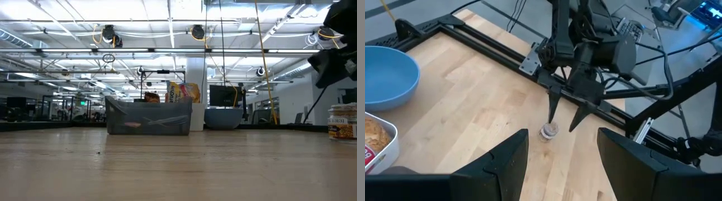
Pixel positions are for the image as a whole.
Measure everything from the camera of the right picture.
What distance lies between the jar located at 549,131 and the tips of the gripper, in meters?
0.359 meters
